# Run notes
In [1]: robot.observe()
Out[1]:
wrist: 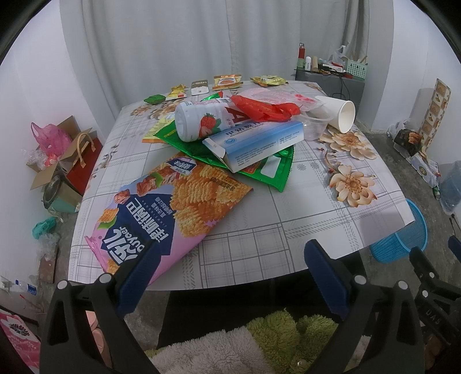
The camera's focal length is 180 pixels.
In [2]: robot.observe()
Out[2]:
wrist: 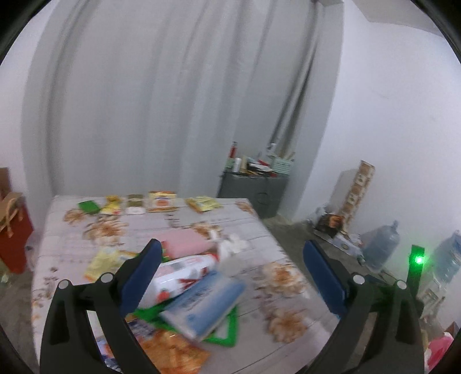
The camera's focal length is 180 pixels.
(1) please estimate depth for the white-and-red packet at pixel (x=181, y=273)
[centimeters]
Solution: Depth: 26.0 cm.
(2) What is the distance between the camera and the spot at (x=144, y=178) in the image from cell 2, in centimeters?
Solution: The camera is 107.0 cm from the spot at (x=144, y=178) in the image from cell 2.
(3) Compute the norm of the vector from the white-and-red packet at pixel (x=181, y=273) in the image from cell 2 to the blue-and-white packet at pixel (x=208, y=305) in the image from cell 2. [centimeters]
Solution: 6.8 cm
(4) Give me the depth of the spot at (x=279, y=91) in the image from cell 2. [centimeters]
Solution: It's about 128.5 cm away.
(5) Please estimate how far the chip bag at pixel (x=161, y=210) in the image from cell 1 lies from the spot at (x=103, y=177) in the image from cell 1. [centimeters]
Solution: 19.2 cm or so.
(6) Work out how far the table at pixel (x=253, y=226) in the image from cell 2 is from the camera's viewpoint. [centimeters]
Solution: Its depth is about 56.0 cm.
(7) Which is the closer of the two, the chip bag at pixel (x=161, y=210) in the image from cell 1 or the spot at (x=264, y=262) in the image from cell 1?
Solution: The spot at (x=264, y=262) in the image from cell 1.
